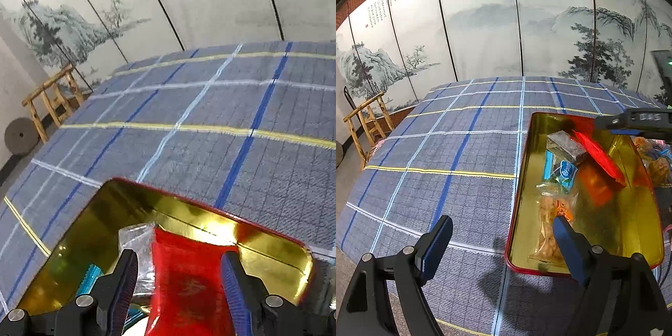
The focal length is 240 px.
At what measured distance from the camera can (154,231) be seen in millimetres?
167

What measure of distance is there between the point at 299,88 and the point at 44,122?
326.7 cm

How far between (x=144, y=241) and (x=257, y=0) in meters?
0.964

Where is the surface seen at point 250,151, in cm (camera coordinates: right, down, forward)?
(8.1, -1.8, 22.2)

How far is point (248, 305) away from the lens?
0.231 ft

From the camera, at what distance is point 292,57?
0.320 metres

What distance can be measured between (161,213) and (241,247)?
78 mm

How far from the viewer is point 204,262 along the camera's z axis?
141 mm

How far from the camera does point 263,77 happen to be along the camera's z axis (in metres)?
0.306

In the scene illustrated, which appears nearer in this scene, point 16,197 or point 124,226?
point 124,226

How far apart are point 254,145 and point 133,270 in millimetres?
176

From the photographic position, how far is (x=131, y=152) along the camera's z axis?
0.310 meters

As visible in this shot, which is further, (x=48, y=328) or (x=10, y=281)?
(x=10, y=281)

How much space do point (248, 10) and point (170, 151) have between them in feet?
2.792

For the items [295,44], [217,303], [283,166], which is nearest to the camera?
[217,303]

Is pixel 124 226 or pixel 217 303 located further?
pixel 124 226

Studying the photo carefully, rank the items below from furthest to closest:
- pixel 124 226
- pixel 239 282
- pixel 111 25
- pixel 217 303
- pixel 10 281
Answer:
pixel 111 25, pixel 10 281, pixel 124 226, pixel 217 303, pixel 239 282

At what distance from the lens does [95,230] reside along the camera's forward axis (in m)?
0.198

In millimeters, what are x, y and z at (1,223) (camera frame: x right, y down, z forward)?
(-333, 98, 374)

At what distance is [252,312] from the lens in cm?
6.7

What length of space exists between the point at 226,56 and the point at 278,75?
14.5cm

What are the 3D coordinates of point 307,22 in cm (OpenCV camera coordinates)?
(51.3, -57.3, 65.4)

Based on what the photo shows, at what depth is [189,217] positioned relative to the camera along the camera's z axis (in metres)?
0.174
